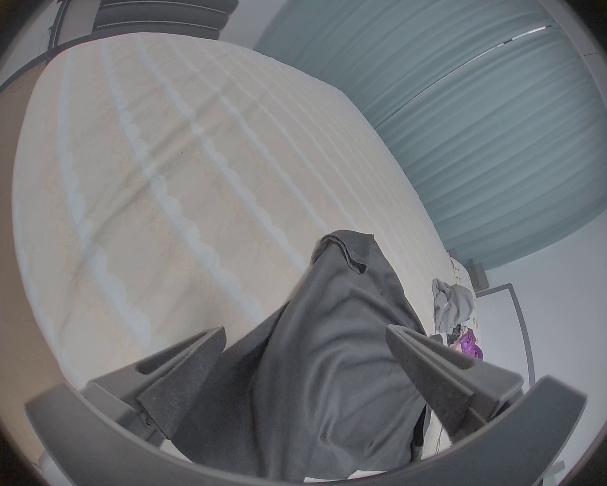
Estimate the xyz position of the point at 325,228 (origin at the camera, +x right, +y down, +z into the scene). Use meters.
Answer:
(0.033, -0.021, 0.255)

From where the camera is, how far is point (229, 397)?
0.100 metres

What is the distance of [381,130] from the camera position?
3.958 feet

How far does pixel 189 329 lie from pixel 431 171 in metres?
1.671

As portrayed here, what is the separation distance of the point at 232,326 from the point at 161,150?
189mm

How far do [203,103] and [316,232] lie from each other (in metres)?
0.253

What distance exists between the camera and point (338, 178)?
1.109 feet

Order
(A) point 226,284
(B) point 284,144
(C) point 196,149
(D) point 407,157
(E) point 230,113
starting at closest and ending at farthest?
(A) point 226,284, (C) point 196,149, (E) point 230,113, (B) point 284,144, (D) point 407,157

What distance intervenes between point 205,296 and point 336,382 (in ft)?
0.537

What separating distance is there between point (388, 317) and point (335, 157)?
346 mm

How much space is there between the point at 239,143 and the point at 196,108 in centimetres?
8.6

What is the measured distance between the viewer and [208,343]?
2.97 inches

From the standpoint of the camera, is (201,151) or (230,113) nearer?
(201,151)

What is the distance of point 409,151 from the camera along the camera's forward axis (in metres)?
1.183

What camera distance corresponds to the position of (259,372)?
119 millimetres

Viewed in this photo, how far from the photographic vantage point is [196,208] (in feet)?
0.488

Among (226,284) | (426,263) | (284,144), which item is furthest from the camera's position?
(426,263)

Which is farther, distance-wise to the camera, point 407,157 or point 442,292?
point 407,157

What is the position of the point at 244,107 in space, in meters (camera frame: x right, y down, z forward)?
(-0.100, -0.229, 0.243)

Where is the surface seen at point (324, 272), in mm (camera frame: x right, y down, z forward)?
(24, 34, 196)

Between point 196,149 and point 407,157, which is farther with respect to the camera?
point 407,157

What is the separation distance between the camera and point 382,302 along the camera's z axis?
26.2cm

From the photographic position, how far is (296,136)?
302 mm
